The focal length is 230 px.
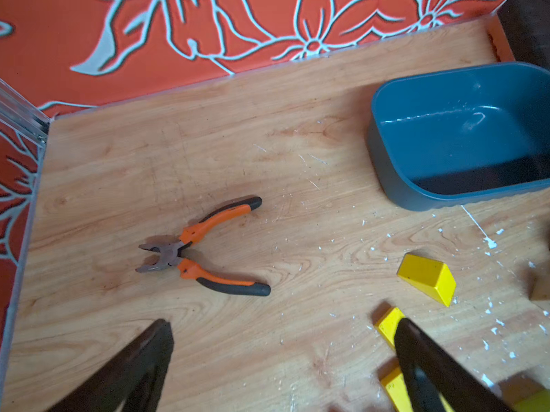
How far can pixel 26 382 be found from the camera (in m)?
0.25

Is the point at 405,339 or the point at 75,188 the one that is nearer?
the point at 405,339

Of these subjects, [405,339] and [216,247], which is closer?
[405,339]

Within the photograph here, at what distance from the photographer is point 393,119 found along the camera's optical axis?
13.15 inches

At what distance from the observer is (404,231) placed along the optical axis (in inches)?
11.13

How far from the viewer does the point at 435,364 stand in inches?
2.73

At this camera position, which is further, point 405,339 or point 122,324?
point 122,324

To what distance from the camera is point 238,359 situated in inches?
9.71

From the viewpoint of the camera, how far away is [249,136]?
352mm

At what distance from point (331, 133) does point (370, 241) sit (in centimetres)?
15.8

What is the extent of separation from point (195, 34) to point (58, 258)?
351 mm

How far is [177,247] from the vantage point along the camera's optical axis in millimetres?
278

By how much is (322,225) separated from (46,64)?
1.498 feet

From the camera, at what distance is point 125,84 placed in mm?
396

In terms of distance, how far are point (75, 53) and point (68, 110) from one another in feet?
0.36

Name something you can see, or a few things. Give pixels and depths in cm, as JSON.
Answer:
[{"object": "yellow block", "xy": [428, 276], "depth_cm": 24.1}]

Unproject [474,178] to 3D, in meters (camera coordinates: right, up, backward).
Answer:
(0.266, 0.035, -0.298)

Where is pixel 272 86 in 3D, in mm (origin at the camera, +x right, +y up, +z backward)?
(-4, 191, -387)
